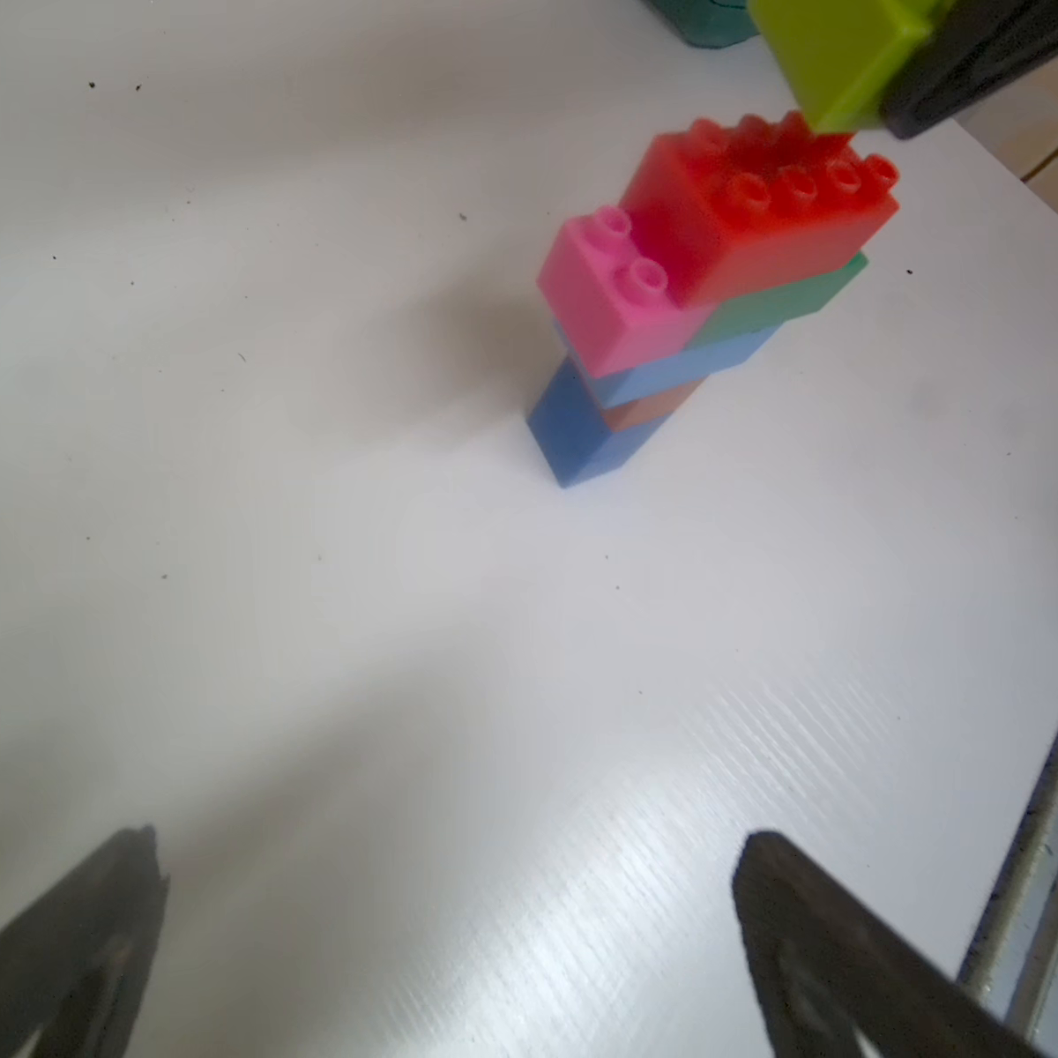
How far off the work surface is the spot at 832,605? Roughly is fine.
0 mm
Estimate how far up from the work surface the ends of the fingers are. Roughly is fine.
77 mm
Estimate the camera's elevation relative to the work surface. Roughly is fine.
182 mm
